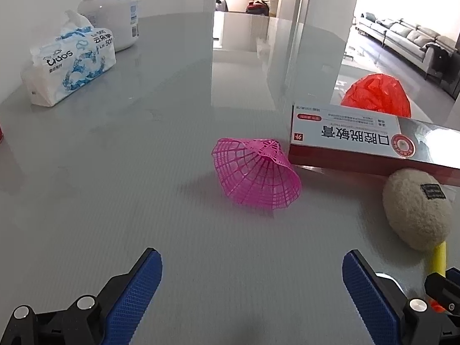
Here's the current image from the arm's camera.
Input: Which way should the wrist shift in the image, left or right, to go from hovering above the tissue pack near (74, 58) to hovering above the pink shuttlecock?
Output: right
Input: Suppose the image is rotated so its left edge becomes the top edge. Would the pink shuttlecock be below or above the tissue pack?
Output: below
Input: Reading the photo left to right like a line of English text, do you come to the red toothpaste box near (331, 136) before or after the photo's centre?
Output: after
